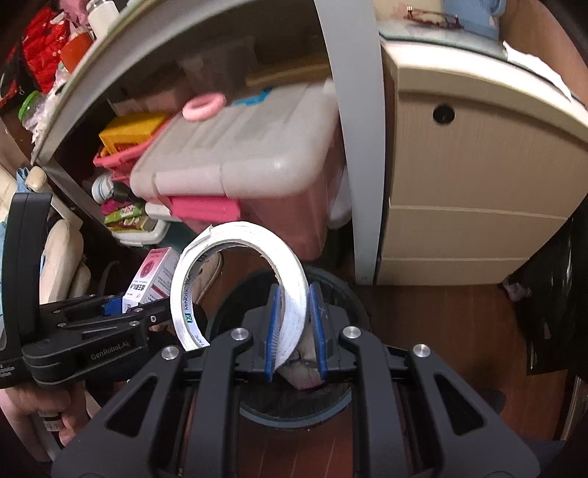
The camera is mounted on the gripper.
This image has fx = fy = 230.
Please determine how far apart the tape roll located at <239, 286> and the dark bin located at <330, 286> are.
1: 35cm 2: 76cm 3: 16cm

3

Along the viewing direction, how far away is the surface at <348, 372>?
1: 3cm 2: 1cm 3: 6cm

3

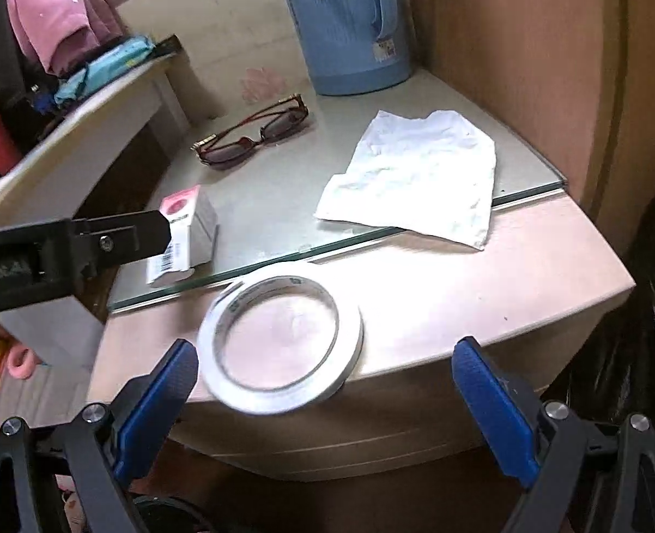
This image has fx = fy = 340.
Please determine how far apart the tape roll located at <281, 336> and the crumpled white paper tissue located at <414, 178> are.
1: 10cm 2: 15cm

2

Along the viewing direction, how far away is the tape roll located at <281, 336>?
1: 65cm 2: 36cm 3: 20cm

3

